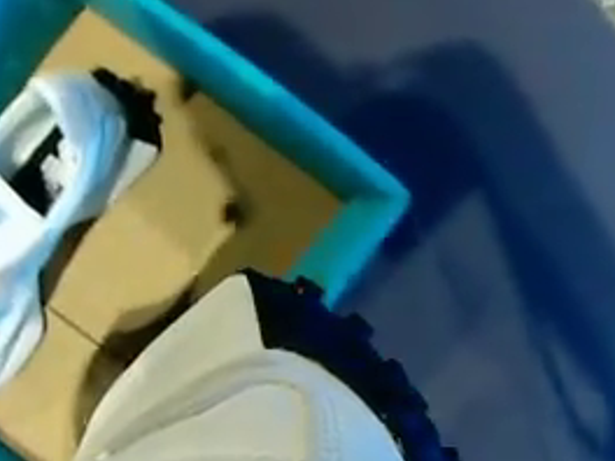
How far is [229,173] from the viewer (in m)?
0.371

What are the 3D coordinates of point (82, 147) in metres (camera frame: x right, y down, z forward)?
(-0.133, -0.053, 0.266)

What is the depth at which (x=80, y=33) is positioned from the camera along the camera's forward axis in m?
0.354

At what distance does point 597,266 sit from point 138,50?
44.8 centimetres

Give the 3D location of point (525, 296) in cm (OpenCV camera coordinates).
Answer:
(19.2, 5.6, 40.1)

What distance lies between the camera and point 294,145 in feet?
1.024

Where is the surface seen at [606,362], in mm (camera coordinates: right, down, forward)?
(298, 125, 412)

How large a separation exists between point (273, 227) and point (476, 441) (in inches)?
10.56

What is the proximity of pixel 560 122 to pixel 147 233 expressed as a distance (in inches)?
14.22

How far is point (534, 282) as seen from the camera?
0.400 m

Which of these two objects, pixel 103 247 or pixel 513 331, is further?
pixel 513 331

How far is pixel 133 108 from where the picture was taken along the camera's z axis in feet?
1.153

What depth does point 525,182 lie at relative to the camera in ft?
1.296

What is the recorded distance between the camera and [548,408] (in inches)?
16.10

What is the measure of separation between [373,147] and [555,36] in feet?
0.680

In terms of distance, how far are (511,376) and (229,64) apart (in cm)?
35.4

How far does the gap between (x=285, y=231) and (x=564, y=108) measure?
27.2 cm

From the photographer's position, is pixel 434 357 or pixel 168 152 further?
pixel 434 357

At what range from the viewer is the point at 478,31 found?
385 millimetres

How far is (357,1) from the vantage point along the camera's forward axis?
37.7cm

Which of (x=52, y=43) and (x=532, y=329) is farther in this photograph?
(x=532, y=329)
